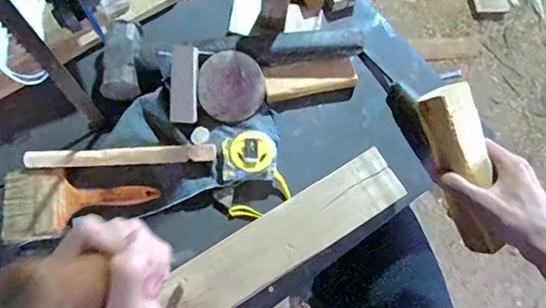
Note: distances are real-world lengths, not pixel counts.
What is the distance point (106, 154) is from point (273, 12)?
29.4cm

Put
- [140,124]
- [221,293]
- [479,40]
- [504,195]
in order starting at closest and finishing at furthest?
[504,195]
[221,293]
[140,124]
[479,40]

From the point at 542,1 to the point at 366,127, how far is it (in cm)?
155.0

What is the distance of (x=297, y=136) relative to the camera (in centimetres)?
61.1

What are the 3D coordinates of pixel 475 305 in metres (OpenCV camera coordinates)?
(0.581, 0.436, 1.270)

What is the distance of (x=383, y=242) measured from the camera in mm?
622

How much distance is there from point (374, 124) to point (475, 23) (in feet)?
4.275

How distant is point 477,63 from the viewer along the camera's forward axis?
156.6cm

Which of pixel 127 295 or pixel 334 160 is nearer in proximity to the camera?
pixel 127 295

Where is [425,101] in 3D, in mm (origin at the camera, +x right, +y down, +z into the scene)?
(156, -54, 452)

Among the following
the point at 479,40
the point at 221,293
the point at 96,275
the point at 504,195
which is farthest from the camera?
the point at 479,40

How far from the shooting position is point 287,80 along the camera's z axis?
60.7 cm

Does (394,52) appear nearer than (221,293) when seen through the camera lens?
No

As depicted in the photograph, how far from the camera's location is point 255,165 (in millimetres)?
553

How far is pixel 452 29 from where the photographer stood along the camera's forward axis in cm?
167.6

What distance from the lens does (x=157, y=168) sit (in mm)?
554

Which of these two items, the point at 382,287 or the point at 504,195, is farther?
the point at 382,287

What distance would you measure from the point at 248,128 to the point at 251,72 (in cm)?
7.6

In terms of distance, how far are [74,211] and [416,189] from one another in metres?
0.446

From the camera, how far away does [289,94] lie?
1.988ft

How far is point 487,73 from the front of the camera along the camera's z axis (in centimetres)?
157.7

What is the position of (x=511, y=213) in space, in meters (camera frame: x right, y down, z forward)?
(0.228, 0.058, 0.425)

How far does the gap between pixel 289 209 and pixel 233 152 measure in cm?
10.3
